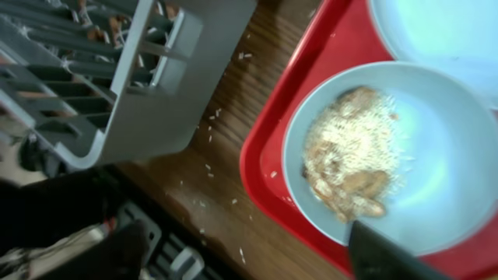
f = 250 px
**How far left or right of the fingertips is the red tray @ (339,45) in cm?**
7 right

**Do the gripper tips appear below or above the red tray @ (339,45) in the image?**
below

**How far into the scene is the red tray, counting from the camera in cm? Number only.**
20

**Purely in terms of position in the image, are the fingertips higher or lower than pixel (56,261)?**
higher

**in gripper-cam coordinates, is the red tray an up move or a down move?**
up

